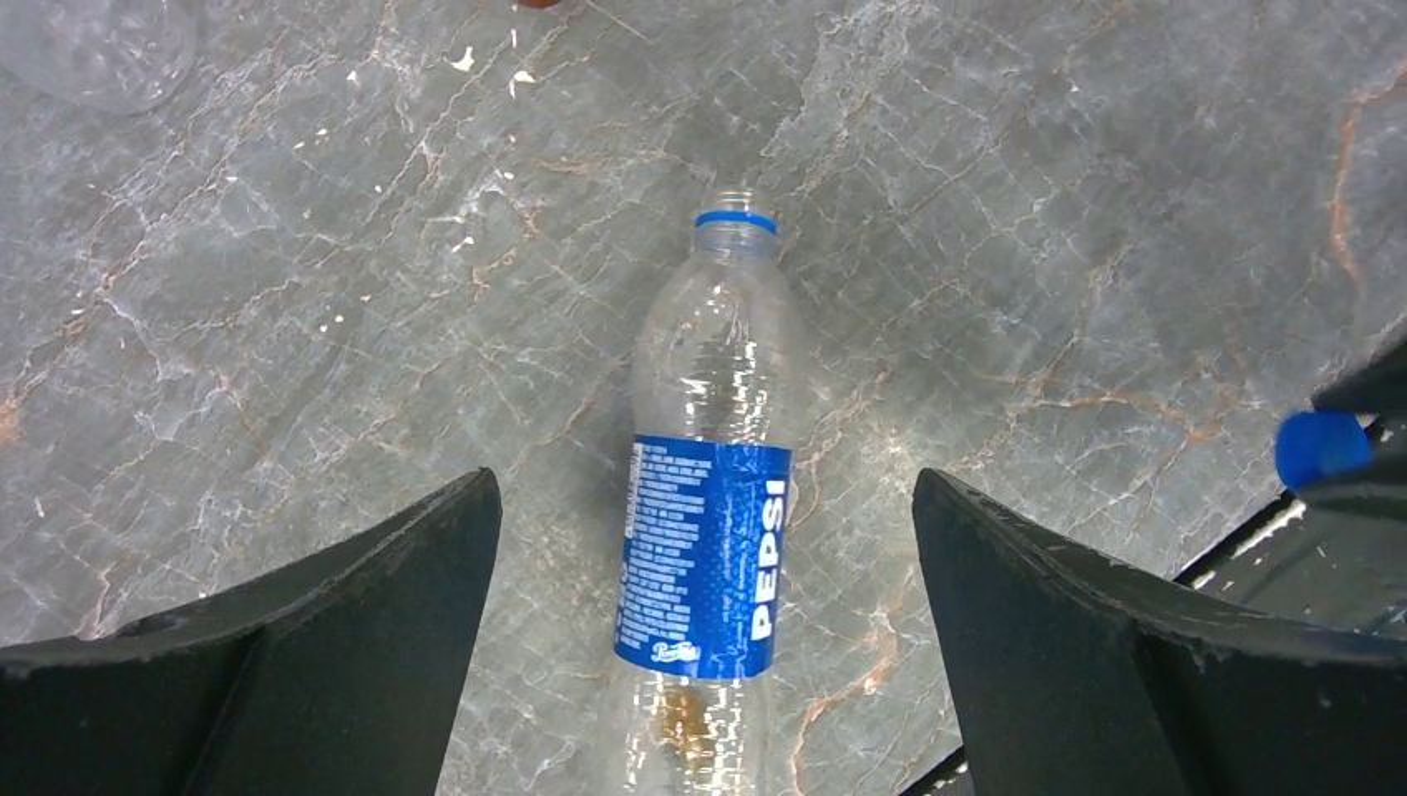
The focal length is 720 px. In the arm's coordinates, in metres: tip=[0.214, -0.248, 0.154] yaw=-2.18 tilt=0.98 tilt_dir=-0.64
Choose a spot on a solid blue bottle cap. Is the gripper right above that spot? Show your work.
Solid blue bottle cap: pixel (1321, 440)
Going straight down, the gripper lands at: (698, 481)
Offset right in the image ~ 0.202 m
Offset up in the image ~ 0.011 m
Image right, in the arm's axes = (cos(yaw), sin(yaw)) = (cos(-2.18), sin(-2.18)) = (-0.572, -0.820)
Image up, in the arm's axes = (-sin(yaw), cos(yaw)) = (0.820, -0.572)
Move = offset right * image right + offset up * image up = 0.202 * (-0.572, -0.820) + 0.011 * (0.820, -0.572) = (-0.107, -0.172) m
Goal = tip + move = (0.214, -0.248) + (-0.107, -0.172) = (0.107, -0.420) m
Length of the move = sqrt((-0.107)**2 + (-0.172)**2) = 0.203 m
Lined up (within 0.02 m)? 0.203 >= 0.02, so no
